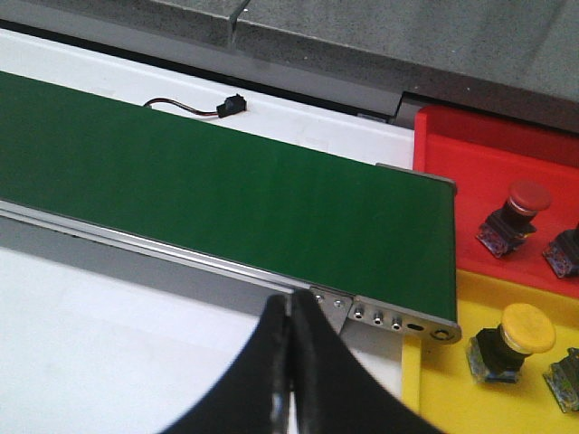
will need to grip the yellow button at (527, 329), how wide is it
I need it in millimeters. 36 millimeters
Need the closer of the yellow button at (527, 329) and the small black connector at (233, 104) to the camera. the yellow button
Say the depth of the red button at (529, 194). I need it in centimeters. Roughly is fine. 41 centimeters
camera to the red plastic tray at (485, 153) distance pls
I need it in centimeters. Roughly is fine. 57 centimeters
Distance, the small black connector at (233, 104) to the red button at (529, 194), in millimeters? 347 millimeters
